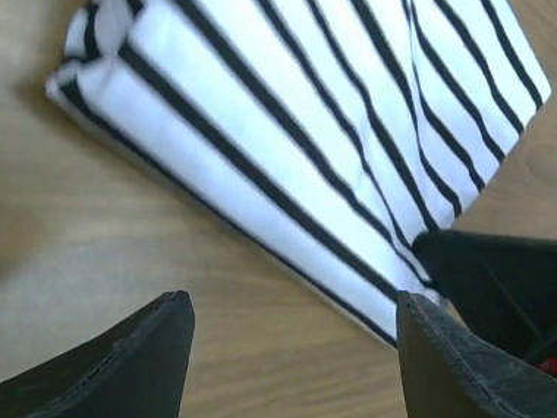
> To bring the black strip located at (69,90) and the gripper together by moving only the gripper, which way should it go in the camera view: left or right?
left
> To slip past the black strip without contact, should the gripper travel along the right or left part of the frame?
right
